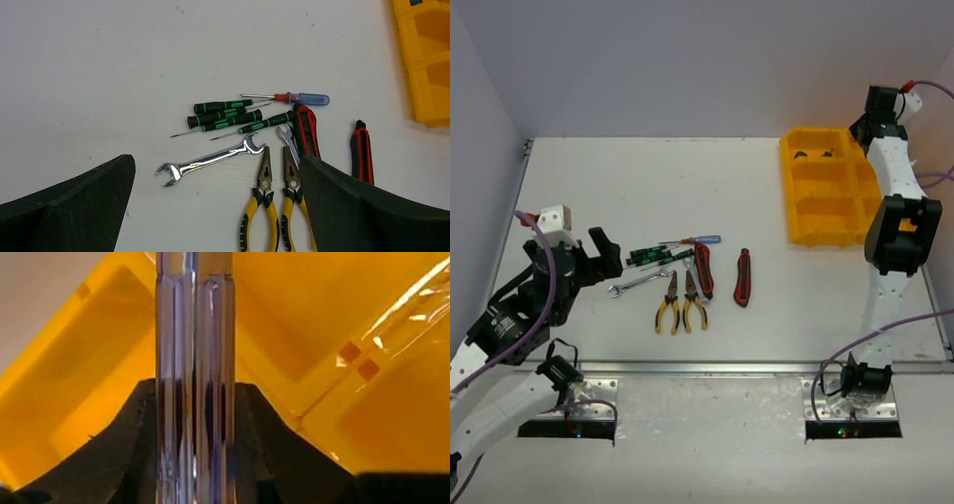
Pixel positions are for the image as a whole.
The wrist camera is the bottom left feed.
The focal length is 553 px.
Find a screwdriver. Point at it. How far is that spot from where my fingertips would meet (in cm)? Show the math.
Where the fingertips would meet: pixel (194, 399), depth ≈ 14.9 cm
Screwdriver: pixel (195, 325), depth ≈ 12.4 cm
Ahead = object depth − fingertip depth = 12.4 − 14.9 = -2.5 cm
Right of the fingertips ≈ 0.1 cm
Down from the fingertips ≈ -2.1 cm
Total distance = √(ahead² + right² + down²) = √((-2.5)² + 0.1² + (-2.1)²) = 3.3 cm
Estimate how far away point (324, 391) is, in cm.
22.0
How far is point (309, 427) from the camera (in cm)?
22.1
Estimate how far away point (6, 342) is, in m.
0.340
